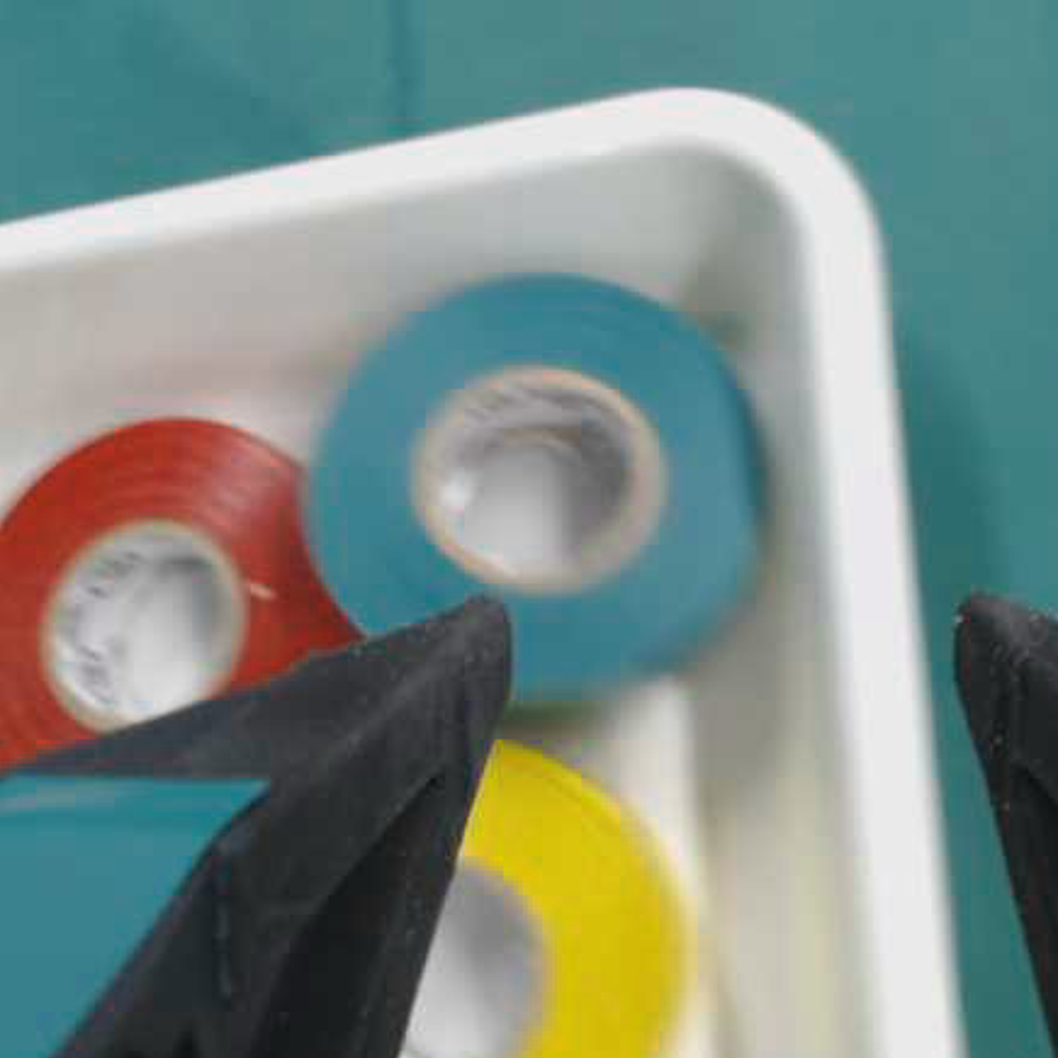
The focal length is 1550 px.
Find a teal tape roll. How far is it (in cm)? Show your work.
Location: (543, 448)
Edge pixels: (347, 394), (749, 572)
Apparent size = sqrt((749 - 347)**2 + (572 - 394)**2) = 440 px
Real size ~ 6.9 cm
Depth = focal length * real size / apparent size = 1550 * 6.9 / 440 = 24.3 cm
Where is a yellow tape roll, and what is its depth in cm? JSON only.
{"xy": [548, 837], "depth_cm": 23.1}
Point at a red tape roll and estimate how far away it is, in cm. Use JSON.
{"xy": [188, 497], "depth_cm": 25.9}
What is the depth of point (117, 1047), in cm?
8.9
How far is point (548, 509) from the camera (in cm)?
26.2
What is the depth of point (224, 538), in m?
0.26
